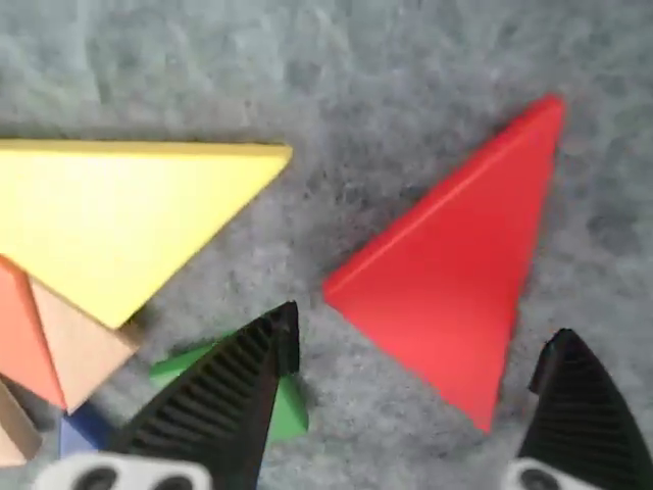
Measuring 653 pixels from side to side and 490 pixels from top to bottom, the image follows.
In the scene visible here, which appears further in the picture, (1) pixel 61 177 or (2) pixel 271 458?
(2) pixel 271 458

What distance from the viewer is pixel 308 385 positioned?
0.144 m

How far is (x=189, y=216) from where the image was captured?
0.356 feet

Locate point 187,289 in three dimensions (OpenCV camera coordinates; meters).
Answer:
(-0.037, 0.014, 0.128)

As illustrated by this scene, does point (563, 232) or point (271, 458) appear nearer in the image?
point (563, 232)

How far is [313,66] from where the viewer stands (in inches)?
3.91

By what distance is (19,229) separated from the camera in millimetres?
112

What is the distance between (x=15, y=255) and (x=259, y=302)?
0.202ft

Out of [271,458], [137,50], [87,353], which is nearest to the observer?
[137,50]

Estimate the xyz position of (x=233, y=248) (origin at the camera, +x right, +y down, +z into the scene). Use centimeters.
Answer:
(-2.3, 0.2, 12.1)

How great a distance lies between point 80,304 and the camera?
12.1 cm

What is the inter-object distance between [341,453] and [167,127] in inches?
4.69

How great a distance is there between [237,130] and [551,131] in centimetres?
6.8

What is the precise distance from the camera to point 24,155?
0.102 m

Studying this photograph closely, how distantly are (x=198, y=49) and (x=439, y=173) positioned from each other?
2.37 inches

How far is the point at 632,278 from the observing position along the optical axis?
12.0cm

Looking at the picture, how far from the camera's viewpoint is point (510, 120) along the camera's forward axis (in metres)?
0.103

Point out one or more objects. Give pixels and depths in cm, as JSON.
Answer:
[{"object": "red triangle", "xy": [458, 265], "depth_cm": 11.7}]
